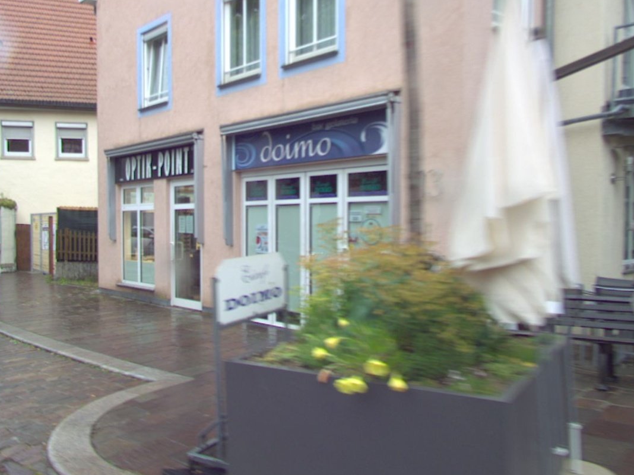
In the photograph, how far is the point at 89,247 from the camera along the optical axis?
15.7 meters

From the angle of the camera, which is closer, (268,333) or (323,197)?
(323,197)

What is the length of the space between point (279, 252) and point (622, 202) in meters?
4.44

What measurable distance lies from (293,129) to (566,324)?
596 cm

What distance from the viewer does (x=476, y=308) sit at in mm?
2657

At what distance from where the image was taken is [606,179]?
7.66 m

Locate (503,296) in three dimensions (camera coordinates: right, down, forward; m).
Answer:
(0.76, 0.24, 2.60)

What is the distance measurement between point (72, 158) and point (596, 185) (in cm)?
2204

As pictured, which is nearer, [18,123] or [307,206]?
[307,206]

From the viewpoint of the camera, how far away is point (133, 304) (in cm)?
1149

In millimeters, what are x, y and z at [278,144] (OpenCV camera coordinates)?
(-582, -1301, 8558)

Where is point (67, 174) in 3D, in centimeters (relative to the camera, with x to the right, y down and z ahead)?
(-897, -223, 2030)

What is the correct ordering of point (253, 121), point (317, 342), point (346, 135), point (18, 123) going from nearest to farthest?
point (346, 135) < point (317, 342) < point (253, 121) < point (18, 123)

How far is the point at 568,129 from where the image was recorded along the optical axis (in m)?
7.99

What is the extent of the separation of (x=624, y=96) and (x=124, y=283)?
9057mm

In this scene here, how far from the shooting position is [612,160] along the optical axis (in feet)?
25.3

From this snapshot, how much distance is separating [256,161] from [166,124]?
2.74m

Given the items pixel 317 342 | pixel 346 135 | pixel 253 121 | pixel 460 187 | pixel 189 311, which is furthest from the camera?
pixel 189 311

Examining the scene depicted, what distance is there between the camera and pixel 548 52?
8.11 feet

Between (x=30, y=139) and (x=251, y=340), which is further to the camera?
(x=30, y=139)

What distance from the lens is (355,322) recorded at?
3.78m

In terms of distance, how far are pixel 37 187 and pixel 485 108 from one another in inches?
696

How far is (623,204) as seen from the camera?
8002 mm
